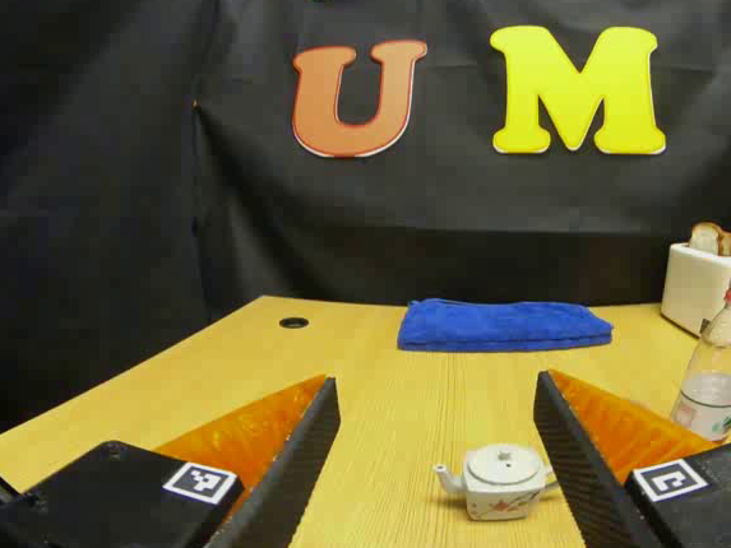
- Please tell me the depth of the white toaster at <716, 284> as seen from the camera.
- The camera sees the white toaster at <716, 284> at a depth of 42.7 cm.
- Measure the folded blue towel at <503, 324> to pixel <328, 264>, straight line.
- The straight-line distance between the folded blue towel at <503, 324> and pixel <328, 264> is 39.4 cm.
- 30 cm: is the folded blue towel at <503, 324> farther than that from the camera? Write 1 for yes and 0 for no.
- 1
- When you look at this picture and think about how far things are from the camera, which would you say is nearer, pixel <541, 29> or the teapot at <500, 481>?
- Of the teapot at <500, 481> and pixel <541, 29>, the one nearer the lens is the teapot at <500, 481>.
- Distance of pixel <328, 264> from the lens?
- The distance from the camera to pixel <328, 264> comes out to 84.0 cm.
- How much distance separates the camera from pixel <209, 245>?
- The z-distance from the camera to pixel <209, 245> is 91.2 cm.
